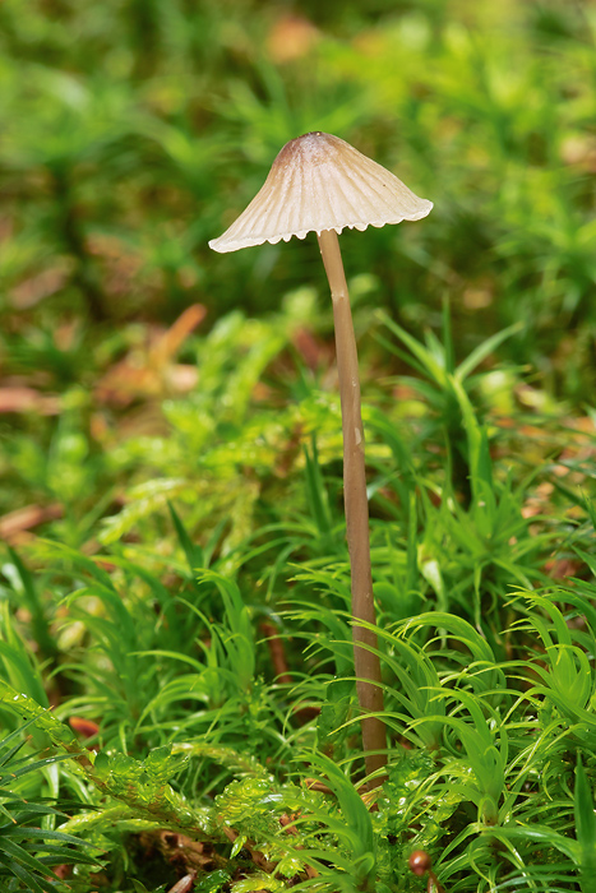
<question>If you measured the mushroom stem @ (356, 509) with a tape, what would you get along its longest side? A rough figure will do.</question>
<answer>2 in</answer>
